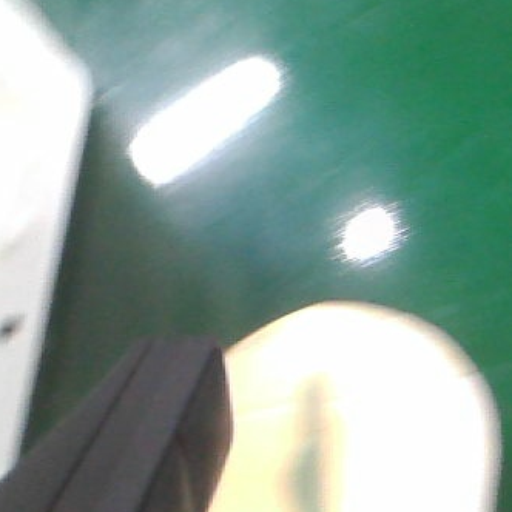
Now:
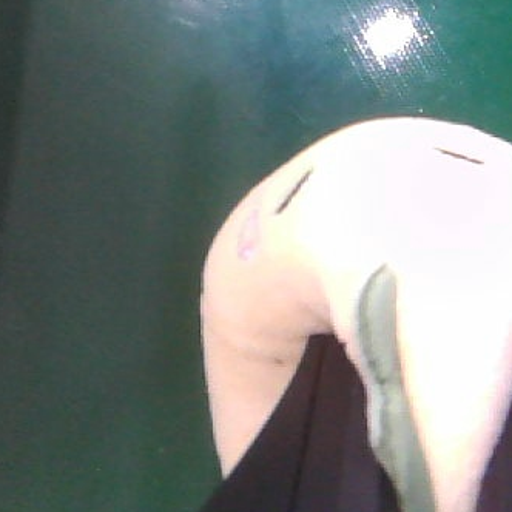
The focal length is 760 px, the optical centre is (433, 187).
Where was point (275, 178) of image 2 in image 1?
[252, 353]
